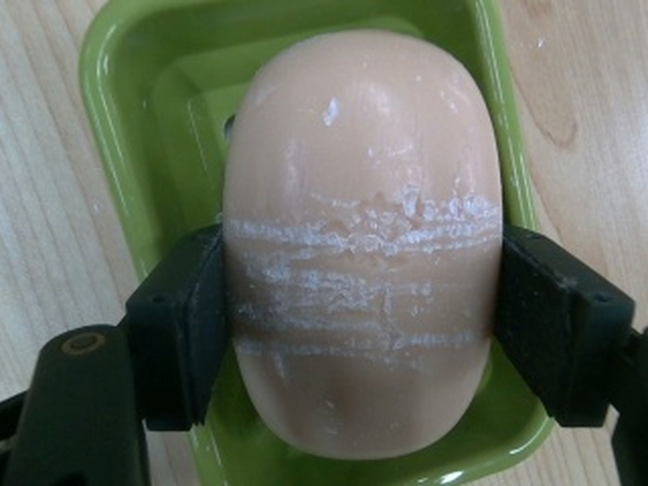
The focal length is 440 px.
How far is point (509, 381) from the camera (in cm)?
12.1
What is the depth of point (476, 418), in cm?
12.0
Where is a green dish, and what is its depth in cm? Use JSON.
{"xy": [173, 55], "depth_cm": 10.6}
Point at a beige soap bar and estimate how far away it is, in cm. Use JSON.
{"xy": [363, 215], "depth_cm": 7.2}
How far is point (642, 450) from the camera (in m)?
0.06
